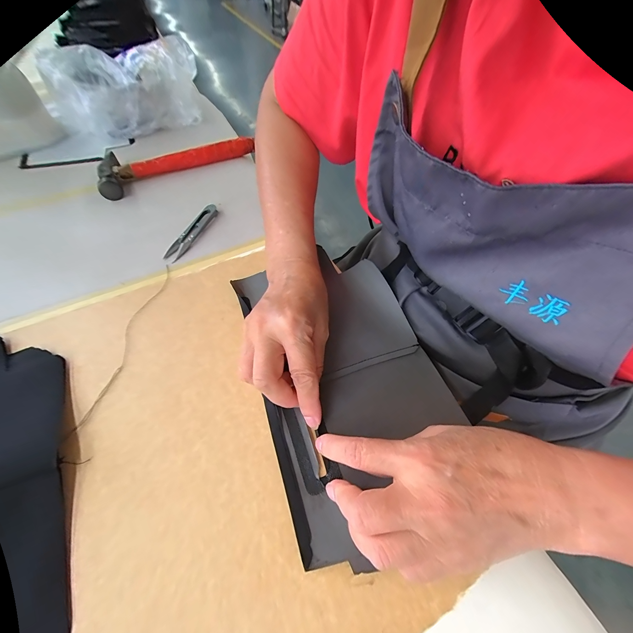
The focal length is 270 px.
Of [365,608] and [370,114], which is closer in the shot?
[365,608]

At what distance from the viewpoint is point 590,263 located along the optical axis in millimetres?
154

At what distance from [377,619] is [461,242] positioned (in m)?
0.253

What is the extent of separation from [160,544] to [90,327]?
0.708ft

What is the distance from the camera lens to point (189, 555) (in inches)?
7.43

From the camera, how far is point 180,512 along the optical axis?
0.201m

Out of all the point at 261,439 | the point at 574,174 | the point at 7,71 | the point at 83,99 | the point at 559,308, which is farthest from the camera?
the point at 83,99

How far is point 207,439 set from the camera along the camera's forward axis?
227mm

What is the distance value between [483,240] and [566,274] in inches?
1.98

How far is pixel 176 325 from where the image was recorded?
0.288 metres

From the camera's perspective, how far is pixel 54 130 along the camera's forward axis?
20.20 inches

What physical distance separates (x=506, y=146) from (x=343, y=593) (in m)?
0.299

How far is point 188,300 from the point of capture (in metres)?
0.306

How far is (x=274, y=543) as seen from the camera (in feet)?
0.633

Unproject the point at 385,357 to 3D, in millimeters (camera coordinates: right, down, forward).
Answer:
(68, 40, 267)

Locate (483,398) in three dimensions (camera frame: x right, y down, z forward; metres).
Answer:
(0.172, 0.085, 0.278)

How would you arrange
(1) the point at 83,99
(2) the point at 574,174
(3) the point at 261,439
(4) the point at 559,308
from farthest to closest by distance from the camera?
(1) the point at 83,99, (3) the point at 261,439, (4) the point at 559,308, (2) the point at 574,174

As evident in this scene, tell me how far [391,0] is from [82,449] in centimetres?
40.3

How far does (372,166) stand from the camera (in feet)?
0.781

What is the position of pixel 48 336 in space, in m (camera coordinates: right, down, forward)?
(-0.270, 0.020, 0.272)

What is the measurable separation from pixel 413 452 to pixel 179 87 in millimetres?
647

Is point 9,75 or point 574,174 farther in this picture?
point 9,75

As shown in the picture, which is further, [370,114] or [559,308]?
[370,114]
